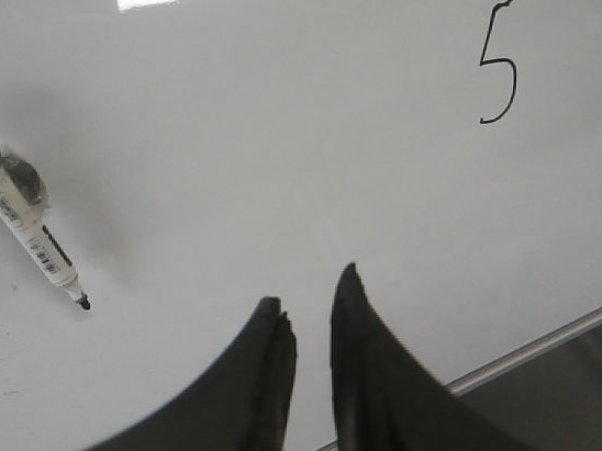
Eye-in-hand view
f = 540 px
How much more distant than the surface at column 9, row 274 is the surface at column 427, row 127? Tell me briefly.
The surface at column 427, row 127 sits 6.2 cm further back.
How much more distant than the surface at column 194, row 312 is the surface at column 495, row 322? Tell me briefly.
The surface at column 495, row 322 sits 9.9 cm further back.
How much more distant than the surface at column 163, row 37 is the surface at column 331, row 241? Tell me briefly.
The surface at column 331, row 241 sits 8.0 cm further back.
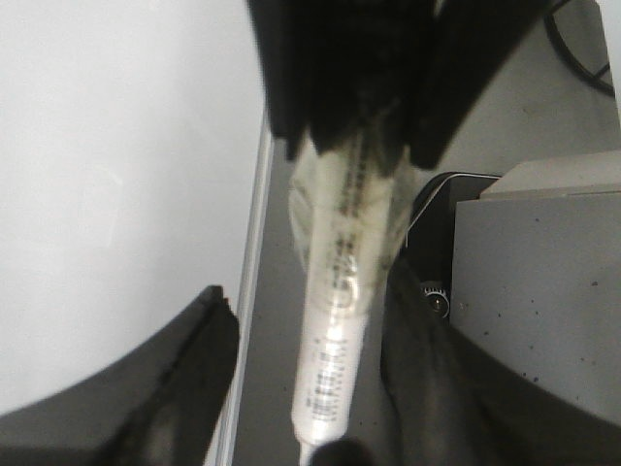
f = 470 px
How much more distant than the surface at column 319, row 73 is the surface at column 605, row 309? Tell me briefly.
The surface at column 605, row 309 sits 43.8 cm further back.
How much more distant than the surface at column 245, row 258 is the surface at column 501, row 149? Tell me briefly.
The surface at column 501, row 149 sits 72.2 cm further back.
How much more distant than the surface at column 332, row 193 is the surface at column 497, row 232? Tell me briefly.
The surface at column 497, row 232 sits 64.0 cm further back.
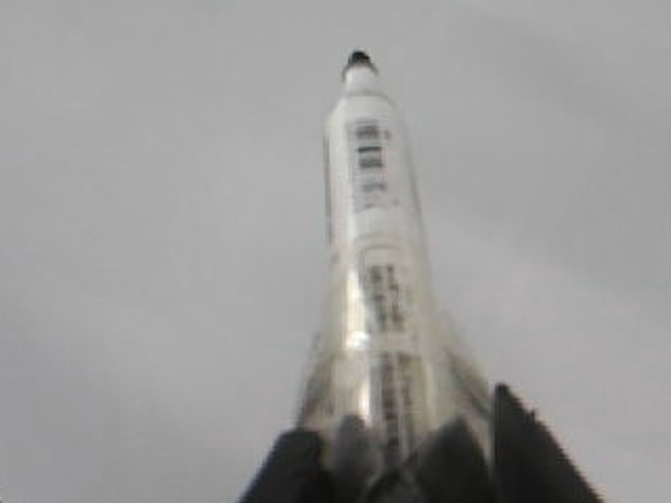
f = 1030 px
How much more distant than the surface at column 504, row 464 is the surface at column 300, row 382? Tell me briefly.
The surface at column 300, row 382 sits 25.8 cm further back.
How much more distant than the surface at column 533, row 436 is the surface at column 240, row 348? Tell me briefly.
The surface at column 240, row 348 sits 26.3 cm further back.
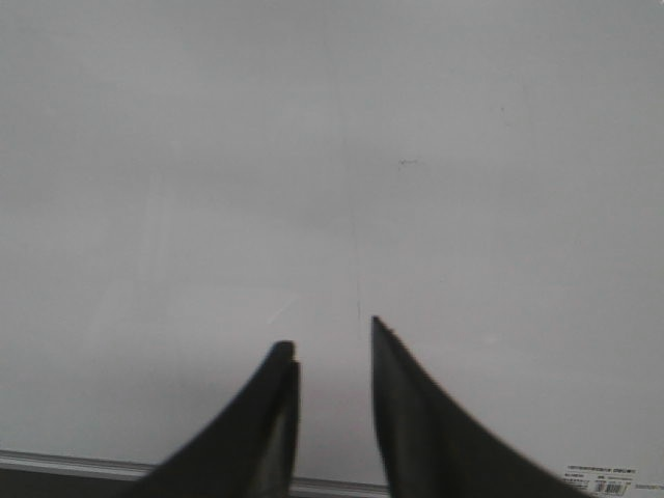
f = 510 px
How much more distant than the surface at column 238, row 140 is the surface at column 116, row 473? Tell me briefly.
The surface at column 116, row 473 sits 10.7 cm further back.
How much more distant than the surface at column 569, row 242 is the surface at column 531, row 432? Tell me briefly.
The surface at column 531, row 432 sits 5.6 cm further back.
